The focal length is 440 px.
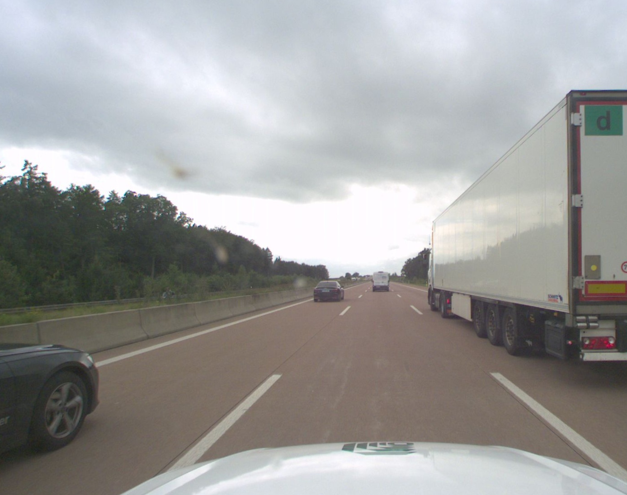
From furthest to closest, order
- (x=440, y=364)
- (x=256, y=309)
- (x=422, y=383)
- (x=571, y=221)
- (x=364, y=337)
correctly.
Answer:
(x=256, y=309) > (x=364, y=337) > (x=440, y=364) > (x=422, y=383) > (x=571, y=221)

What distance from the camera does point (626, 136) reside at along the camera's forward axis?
4385 mm

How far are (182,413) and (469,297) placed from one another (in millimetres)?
8725

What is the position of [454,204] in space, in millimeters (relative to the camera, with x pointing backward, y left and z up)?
(-13421, -4456, 1323)

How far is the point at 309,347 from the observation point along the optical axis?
984 centimetres

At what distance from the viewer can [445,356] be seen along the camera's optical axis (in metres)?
8.17

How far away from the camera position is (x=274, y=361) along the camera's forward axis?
8378 millimetres

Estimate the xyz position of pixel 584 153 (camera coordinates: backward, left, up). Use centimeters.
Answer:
(-500, -328, 113)

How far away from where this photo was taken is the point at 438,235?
17.0 meters

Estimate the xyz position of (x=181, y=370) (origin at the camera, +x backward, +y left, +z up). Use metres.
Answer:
(-7.88, 2.25, -2.13)

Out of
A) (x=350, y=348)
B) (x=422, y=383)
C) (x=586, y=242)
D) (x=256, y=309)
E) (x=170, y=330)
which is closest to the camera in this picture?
(x=586, y=242)

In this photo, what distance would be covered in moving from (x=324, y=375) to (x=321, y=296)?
20974mm

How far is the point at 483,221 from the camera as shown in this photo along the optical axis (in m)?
9.72

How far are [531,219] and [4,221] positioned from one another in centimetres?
9655

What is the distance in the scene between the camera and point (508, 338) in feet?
27.3

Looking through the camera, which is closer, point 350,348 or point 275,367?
point 275,367

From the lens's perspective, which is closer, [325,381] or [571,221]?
[571,221]

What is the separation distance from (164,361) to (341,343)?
3.87m

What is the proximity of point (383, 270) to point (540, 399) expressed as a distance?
147ft

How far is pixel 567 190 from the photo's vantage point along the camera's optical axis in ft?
17.5

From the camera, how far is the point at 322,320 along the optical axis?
16.3 meters

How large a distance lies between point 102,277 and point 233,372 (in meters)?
73.1

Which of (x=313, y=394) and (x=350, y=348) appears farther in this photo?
(x=350, y=348)
